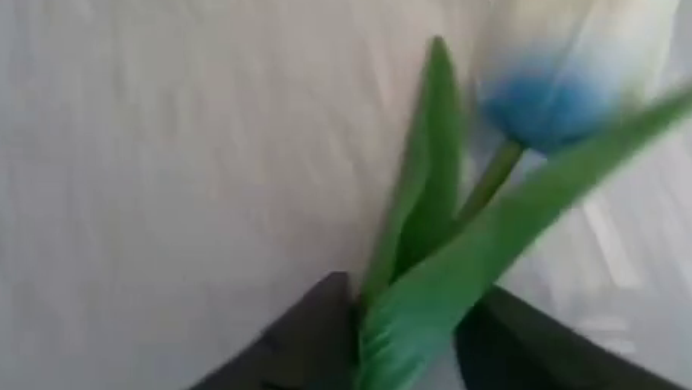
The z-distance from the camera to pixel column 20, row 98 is 5in.
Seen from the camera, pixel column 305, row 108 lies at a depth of 5in.
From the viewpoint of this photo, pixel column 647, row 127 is 4in away.
